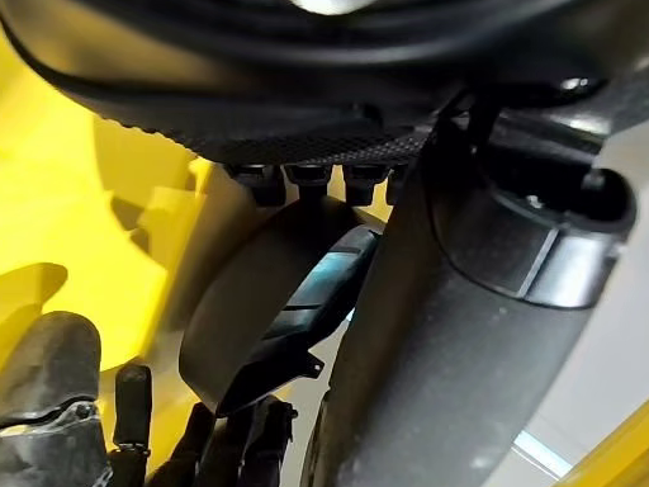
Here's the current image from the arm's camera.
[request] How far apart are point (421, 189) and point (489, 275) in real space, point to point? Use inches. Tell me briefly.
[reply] The estimated distance from point (489, 275) to point (421, 189) is 0.7 in.
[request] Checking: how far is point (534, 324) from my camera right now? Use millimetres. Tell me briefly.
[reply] In camera coordinates, point (534, 324) has a depth of 60 mm.
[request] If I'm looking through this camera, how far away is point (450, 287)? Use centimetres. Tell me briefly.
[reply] Point (450, 287) is at a depth of 6.2 cm.
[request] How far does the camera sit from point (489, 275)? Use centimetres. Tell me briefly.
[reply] The estimated depth of point (489, 275) from the camera is 5.9 cm.
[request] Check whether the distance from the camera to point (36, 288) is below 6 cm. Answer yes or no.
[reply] No
